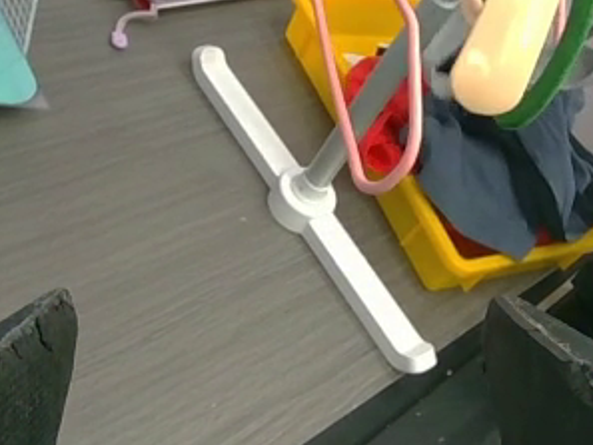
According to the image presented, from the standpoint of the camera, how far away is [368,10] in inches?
35.97

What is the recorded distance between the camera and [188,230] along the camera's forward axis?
0.655 meters

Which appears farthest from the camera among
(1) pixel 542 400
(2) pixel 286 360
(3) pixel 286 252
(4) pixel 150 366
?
(3) pixel 286 252

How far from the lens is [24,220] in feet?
1.954

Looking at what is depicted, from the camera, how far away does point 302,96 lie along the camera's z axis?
0.823 meters

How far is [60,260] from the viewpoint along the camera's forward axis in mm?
588

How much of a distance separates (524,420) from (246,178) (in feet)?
1.975

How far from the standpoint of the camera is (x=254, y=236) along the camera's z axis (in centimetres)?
68.3

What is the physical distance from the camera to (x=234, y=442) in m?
0.561

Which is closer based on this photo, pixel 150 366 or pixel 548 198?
pixel 150 366

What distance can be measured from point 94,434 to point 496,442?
33.4cm

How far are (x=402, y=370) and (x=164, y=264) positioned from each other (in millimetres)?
215

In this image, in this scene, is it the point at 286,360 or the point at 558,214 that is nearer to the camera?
the point at 286,360

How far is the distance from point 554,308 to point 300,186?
0.287 m

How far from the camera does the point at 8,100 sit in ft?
2.044

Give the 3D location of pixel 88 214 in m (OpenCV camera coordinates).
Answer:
(-0.164, -0.007, 0.623)

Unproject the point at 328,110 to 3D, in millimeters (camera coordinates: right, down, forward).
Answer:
(34, -118, 827)

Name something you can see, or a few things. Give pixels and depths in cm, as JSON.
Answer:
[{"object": "counter", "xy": [64, 248], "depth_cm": 59.6}]
